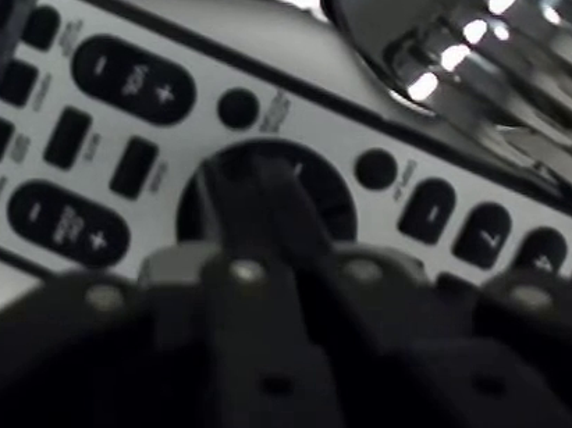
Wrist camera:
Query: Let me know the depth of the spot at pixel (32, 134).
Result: 17.8 centimetres
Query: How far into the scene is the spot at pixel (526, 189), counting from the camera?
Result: 19.4 centimetres
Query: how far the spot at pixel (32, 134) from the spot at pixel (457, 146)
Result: 8.0 centimetres
